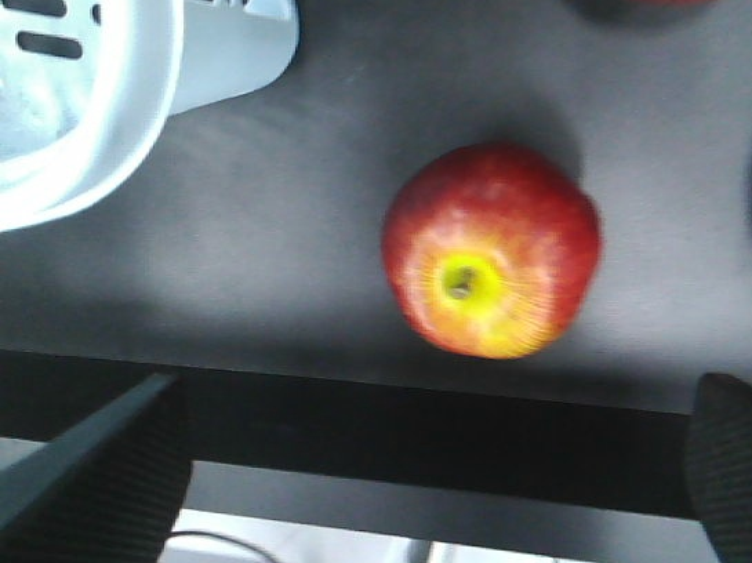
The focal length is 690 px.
required jaw opening for the red apple at (491, 238) (centimeters): 7.0
